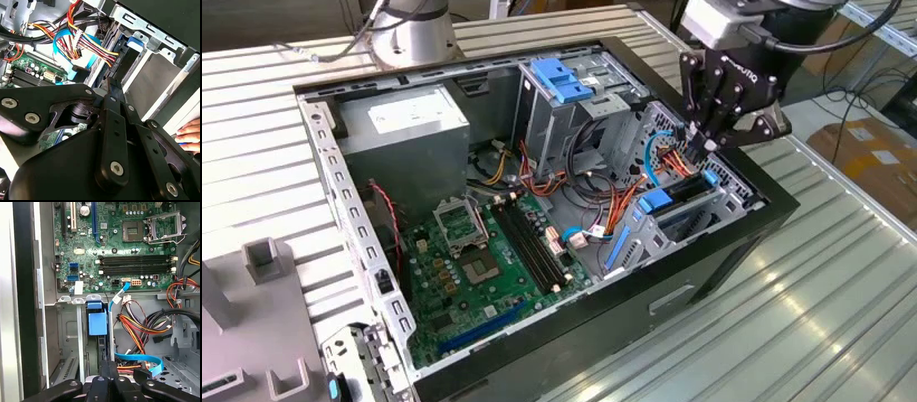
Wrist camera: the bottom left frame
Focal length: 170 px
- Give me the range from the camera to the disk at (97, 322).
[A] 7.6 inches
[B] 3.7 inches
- [A] 7.6 inches
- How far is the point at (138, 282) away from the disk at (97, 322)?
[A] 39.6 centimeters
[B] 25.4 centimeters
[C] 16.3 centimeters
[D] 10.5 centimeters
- [C] 16.3 centimeters
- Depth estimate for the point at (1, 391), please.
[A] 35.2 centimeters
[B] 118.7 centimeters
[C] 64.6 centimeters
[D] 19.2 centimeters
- [A] 35.2 centimeters
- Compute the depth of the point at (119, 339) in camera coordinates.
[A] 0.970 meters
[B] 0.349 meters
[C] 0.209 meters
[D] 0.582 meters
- [B] 0.349 meters
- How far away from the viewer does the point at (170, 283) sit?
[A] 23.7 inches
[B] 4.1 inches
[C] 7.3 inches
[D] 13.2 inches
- [D] 13.2 inches
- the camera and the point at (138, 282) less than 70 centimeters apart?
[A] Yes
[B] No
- [A] Yes
